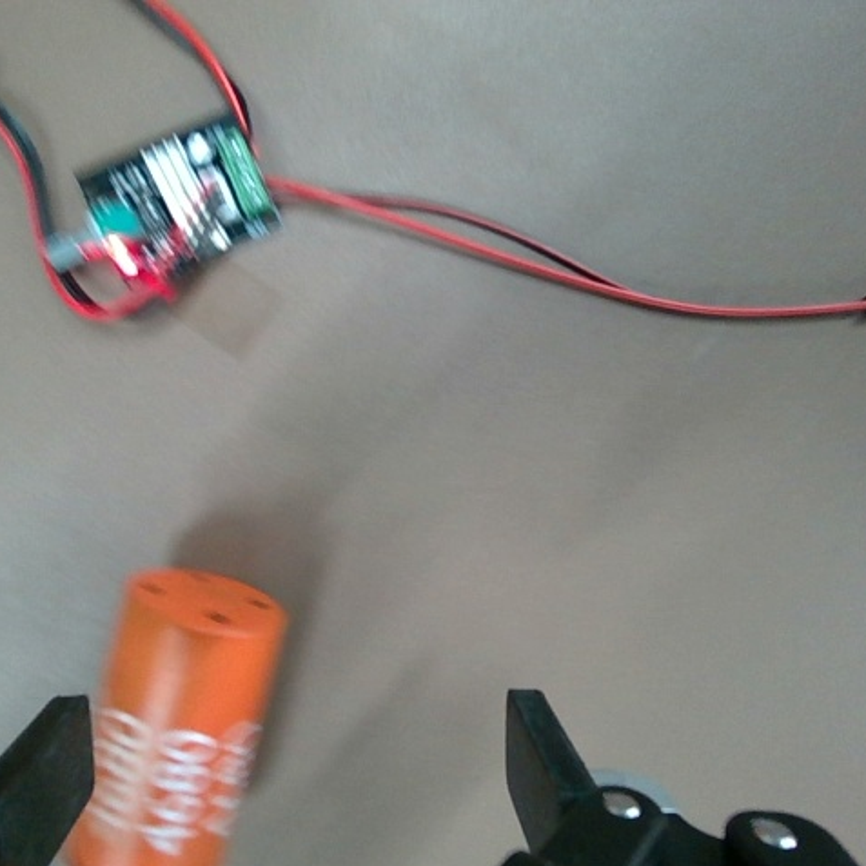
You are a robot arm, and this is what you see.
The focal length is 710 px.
[request] How far must the end effector move forward until its tips are level with the small circuit board at 175,204? [millimeters] A rough figure will do.
[reply] 43
[request] How far should you strafe to line up with the small circuit board at 175,204? [millimeters] A rough figure will do.
[reply] 38 left
[request] How far vertically does the small circuit board at 175,204 sit from the gripper's forward line, in the gripper's own frame? [millimeters] A rough figure will do.
[reply] 126 up
